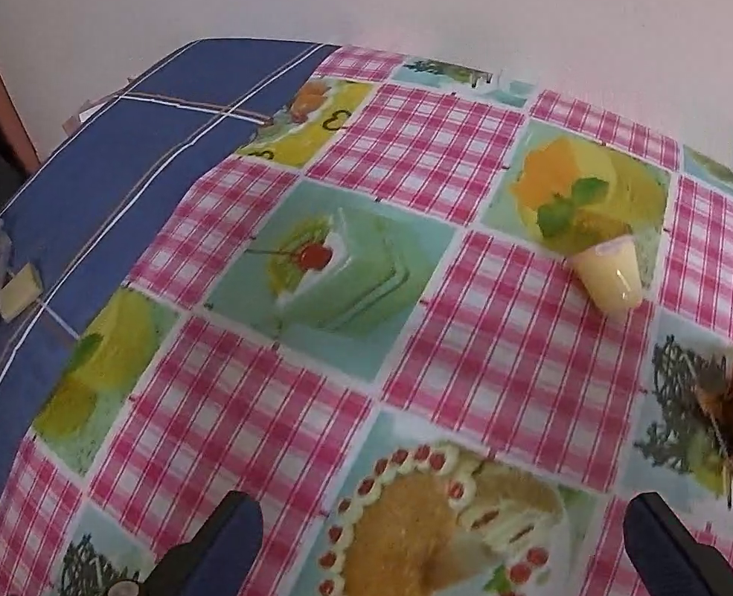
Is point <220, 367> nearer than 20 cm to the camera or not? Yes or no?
No.
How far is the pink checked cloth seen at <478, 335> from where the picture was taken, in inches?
About 9.2 in.
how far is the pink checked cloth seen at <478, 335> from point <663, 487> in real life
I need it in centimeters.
About 12.6 cm.
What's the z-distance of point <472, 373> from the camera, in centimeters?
About 22.2 cm.
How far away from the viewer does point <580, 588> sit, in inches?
About 6.2 in.
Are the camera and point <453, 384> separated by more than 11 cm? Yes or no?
Yes.
